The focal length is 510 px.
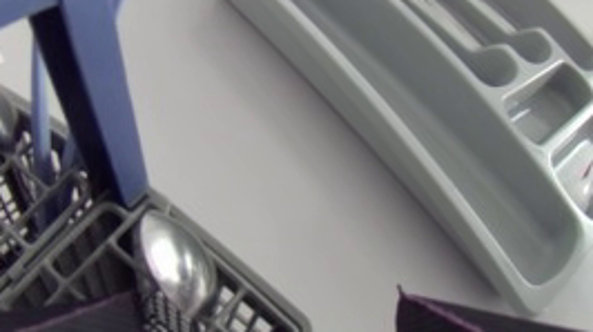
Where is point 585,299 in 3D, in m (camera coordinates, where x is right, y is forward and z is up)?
(0.202, 0.303, -0.092)

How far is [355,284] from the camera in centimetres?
27.6

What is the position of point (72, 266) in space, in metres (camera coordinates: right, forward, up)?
(-0.064, 0.132, -0.029)

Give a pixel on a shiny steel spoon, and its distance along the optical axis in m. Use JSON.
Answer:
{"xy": [172, 264], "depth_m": 0.128}

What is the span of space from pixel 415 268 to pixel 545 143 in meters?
0.129

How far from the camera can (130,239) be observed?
0.448 ft

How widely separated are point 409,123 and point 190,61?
162 mm

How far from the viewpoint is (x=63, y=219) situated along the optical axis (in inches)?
5.34

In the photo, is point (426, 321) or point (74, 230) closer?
point (426, 321)

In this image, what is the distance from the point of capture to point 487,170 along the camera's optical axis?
0.337 m

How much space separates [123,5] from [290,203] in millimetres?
213

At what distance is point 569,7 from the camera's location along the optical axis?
1.799 ft

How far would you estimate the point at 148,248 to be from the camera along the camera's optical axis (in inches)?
5.09

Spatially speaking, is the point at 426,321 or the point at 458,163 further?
the point at 458,163

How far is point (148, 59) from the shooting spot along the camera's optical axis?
13.41 inches

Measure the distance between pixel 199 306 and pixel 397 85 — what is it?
11.07 inches

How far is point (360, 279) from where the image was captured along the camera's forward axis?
0.278 m

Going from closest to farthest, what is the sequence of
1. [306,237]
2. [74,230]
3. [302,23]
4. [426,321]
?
1. [426,321]
2. [74,230]
3. [306,237]
4. [302,23]
